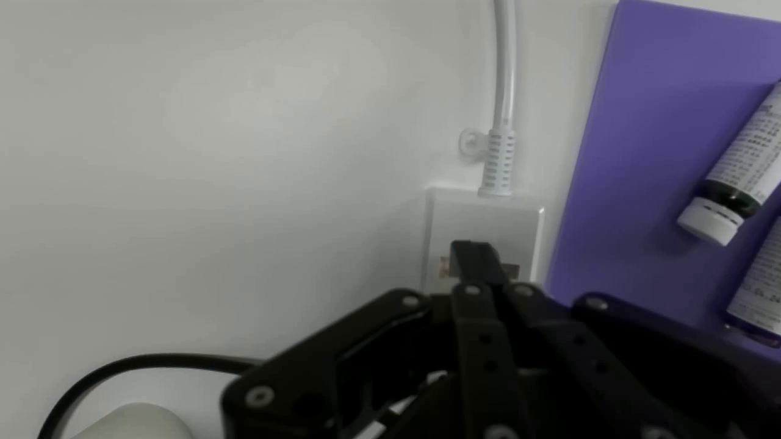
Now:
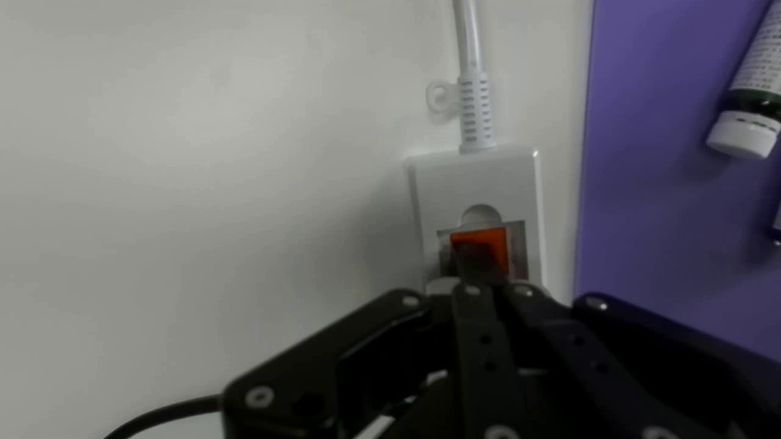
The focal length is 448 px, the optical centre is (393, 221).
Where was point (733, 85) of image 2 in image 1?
[708, 176]
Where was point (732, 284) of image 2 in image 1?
hidden
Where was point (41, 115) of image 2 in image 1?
[108, 78]
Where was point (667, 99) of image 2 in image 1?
[650, 175]
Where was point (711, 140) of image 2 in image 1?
[681, 220]
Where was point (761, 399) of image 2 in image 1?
on the gripper
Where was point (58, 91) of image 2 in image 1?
[127, 62]
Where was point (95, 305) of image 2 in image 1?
[114, 248]
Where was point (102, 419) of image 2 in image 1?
[96, 350]
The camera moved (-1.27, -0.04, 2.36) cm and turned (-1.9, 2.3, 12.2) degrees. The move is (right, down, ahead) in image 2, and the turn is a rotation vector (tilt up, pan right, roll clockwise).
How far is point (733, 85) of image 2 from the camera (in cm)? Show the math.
Same point in image 1: (708, 176)
Lens distortion: small
With the camera's turn undone = (708, 176) rotated by (1.9, -2.3, -12.2) degrees = (666, 100)
Disparity in x = 666 - 733 = -67 px
Pixels from centre = 666 - 393 = 273 px
Depth = (focal length * move right - pixels from centre * move ahead) / disparity = (448 * (-1.27) - 273 * 2.36) / (-67) = (-568.96 - 644.28) / (-67) = -1213.24 / (-67) = 18.1 cm
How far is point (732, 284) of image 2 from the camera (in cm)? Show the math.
Same point in image 1: hidden, so can't triangulate
Estimated depth ≈ 21.2 cm
